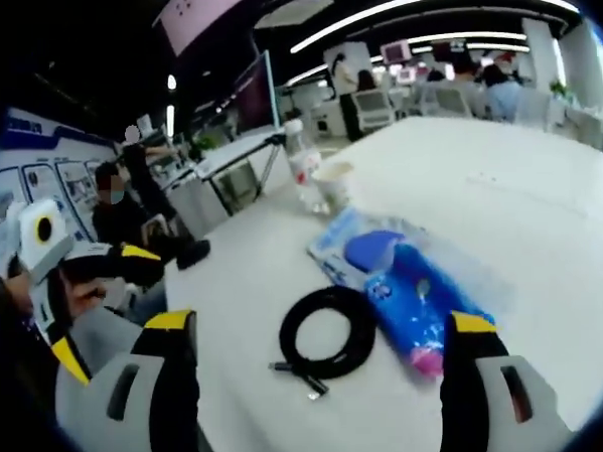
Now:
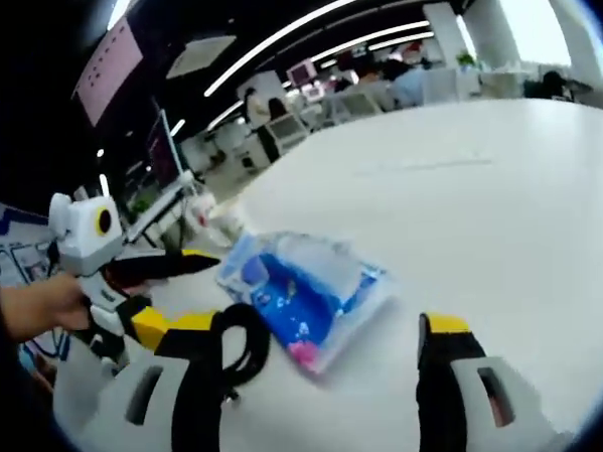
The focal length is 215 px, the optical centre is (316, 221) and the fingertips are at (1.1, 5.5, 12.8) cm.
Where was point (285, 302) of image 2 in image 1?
[411, 301]
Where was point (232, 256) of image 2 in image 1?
[333, 227]
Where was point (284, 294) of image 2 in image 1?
[411, 292]
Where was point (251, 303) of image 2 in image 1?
[361, 290]
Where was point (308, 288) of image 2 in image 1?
[454, 298]
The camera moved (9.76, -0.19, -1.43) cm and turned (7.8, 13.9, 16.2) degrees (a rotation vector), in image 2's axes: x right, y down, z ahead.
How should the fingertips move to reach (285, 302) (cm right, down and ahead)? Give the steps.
In image 1: (411, 301)
Lens distortion: too large to triangulate
Depth ≈ 19.8 cm
Right of the camera ≈ -3.1 cm
Down from the camera ≈ 7.9 cm
Offset = (right, down, depth) − fingertips = (-3.1, 7.9, 19.8) − (1.1, 5.5, 12.8) = (-4.2, 2.4, 7.0) cm
Is that point where the fingertips would close? no
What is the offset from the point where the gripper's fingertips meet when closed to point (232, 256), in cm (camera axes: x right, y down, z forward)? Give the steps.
In image 1: (333, 227)
Lens distortion: too large to triangulate
Depth ≈ 34.6 cm
Right of the camera ≈ -14.6 cm
Down from the camera ≈ 6.0 cm
Offset = (right, down, depth) − fingertips = (-14.6, 6.0, 34.6) − (1.1, 5.5, 12.8) = (-15.7, 0.5, 21.8) cm
Is that point where the fingertips would close? no
